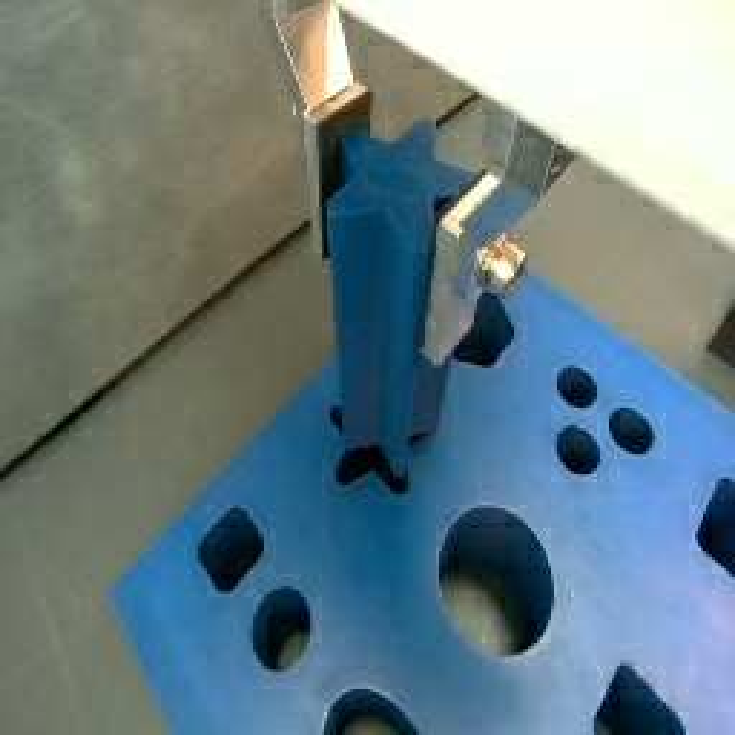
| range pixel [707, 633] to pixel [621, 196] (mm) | 275 |
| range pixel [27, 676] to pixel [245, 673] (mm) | 130 |
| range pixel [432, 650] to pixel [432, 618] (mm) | 8 |
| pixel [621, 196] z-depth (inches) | 14 |
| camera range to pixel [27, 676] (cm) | 21 |
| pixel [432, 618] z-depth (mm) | 168 |
